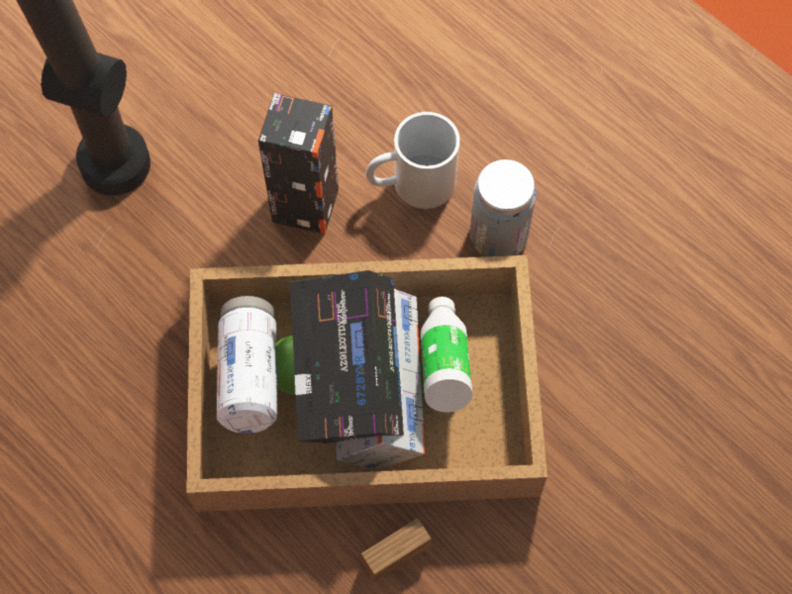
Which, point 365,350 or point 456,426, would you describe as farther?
point 456,426

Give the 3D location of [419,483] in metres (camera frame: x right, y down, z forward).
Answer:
(0.025, 0.197, 1.485)

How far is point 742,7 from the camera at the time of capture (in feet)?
8.385

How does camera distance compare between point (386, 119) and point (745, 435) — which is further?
point (386, 119)

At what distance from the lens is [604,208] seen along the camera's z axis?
5.575 feet

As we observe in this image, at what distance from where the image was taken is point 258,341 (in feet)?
4.964

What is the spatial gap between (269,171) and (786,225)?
0.624 metres

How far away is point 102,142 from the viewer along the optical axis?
63.82 inches

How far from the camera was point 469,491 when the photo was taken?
1521 millimetres

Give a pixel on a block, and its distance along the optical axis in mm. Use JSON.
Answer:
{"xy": [396, 549], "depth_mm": 1491}

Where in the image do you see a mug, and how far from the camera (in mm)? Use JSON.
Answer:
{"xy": [424, 148], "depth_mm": 1711}

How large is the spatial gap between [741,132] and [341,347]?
611mm

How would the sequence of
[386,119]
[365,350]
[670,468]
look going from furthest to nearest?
[386,119]
[670,468]
[365,350]

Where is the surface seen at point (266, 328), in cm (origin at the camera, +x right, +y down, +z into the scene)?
(-14.0, 3.4, 152.9)

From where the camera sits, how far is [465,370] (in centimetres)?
150.6

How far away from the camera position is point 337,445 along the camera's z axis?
152.7 cm

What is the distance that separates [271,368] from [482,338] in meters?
0.263

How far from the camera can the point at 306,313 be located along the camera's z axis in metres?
1.497

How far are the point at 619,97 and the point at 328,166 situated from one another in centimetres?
40.7
